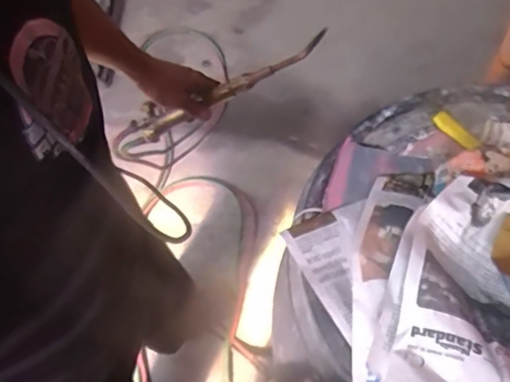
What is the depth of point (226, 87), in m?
0.75
